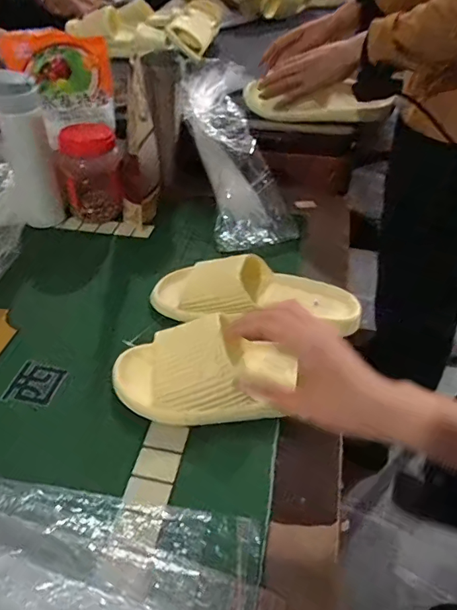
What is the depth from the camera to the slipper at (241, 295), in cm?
56.2
